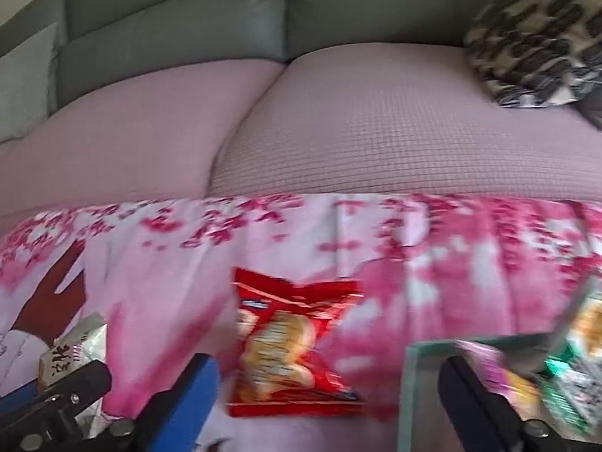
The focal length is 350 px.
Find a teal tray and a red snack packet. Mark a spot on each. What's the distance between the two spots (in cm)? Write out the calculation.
Teal tray: pixel (423, 416), depth ~ 15.0 cm
Red snack packet: pixel (283, 317), depth ~ 16.5 cm
Offset in the image plane ~ 8.2 cm
Depth offset = 16.5 - 15.0 = 1.5 cm
Distance = sqrt(offset in the image plane**2 + depth offset**2) = sqrt(8.2**2 + 1.5**2) = 8.3 cm
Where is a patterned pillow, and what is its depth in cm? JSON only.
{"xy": [569, 28], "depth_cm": 28.9}
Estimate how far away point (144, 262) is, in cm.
25.7
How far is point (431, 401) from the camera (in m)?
0.15
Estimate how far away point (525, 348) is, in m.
0.16
